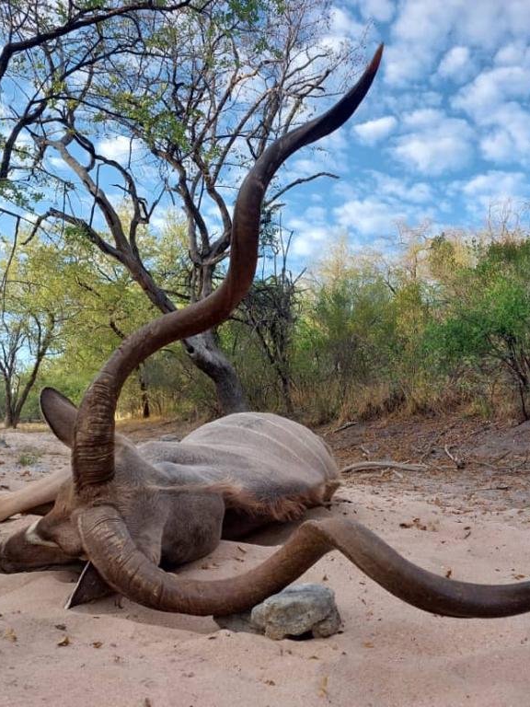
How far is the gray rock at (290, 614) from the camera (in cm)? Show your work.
Edges: (249, 618), (340, 612)
Real span ≈ 32.2 cm
Span in pixels = √((340 - 249)² + (618 - 612)²) = 91 px
Focal length ≈ 580 px
Distance from the camera = focal length × real span / span in pixels = 580 × 32.2 / 91 = 205.2 cm
